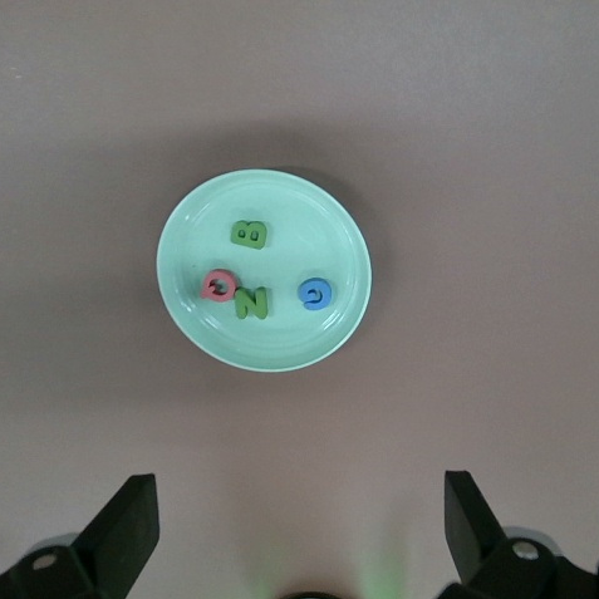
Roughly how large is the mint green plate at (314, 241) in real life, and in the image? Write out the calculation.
Actual size ~ 19.7 cm
Edges: (157, 270), (371, 270)
Size in pixels = 371 - 157 = 214 px
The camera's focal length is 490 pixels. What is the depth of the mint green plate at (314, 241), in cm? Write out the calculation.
Depth = focal length * actual size / size in pixels = 490 * 19.7 / 214 = 45.1 cm
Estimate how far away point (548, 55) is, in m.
0.387
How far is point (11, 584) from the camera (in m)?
0.098
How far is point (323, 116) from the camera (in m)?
0.413
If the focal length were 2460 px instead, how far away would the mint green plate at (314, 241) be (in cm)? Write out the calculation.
Depth = focal length * actual size / size in pixels = 2460 * 19.7 / 214 = 226.5 cm
